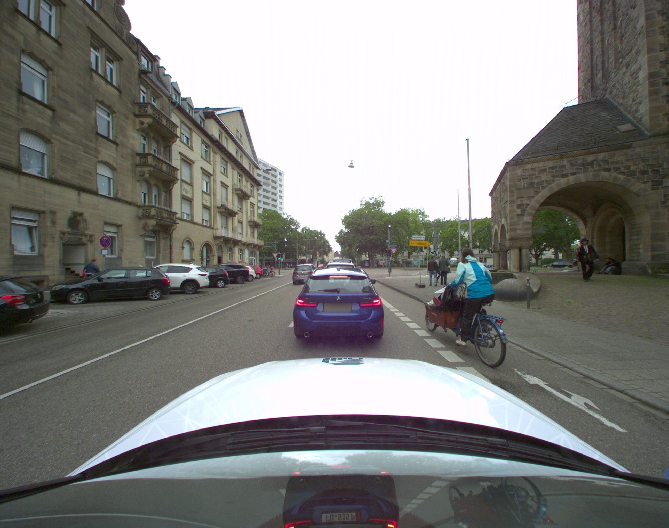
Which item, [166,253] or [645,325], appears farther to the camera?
[166,253]

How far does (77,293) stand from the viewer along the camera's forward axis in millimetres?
9973

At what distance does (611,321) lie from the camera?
584cm

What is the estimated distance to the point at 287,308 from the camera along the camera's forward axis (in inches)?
342

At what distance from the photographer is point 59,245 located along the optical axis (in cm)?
1273

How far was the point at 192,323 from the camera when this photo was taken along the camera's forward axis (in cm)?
687

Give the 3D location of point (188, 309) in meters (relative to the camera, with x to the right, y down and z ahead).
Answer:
(-5.69, 1.73, 9.41)

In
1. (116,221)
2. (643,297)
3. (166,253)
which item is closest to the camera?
(643,297)

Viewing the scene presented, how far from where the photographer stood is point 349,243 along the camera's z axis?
253 feet

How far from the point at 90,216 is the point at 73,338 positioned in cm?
1271

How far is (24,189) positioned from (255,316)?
43.7 feet

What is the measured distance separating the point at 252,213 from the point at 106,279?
33.3 metres

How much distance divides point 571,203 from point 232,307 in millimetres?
21863

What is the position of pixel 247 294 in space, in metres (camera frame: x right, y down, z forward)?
(-4.92, 1.71, 13.40)

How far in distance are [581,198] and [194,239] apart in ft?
101

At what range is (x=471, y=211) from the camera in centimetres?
1332

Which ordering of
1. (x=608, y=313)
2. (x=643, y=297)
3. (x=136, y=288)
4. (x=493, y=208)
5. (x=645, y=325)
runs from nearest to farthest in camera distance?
(x=645, y=325) < (x=608, y=313) < (x=643, y=297) < (x=136, y=288) < (x=493, y=208)

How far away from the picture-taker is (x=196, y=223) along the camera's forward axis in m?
24.9

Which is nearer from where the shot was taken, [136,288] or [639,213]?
[136,288]

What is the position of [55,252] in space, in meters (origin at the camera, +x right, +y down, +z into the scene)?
(-14.25, -0.49, 12.60)

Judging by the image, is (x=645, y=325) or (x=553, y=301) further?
(x=553, y=301)

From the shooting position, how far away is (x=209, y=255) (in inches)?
1120

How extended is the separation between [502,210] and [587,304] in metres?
9.98
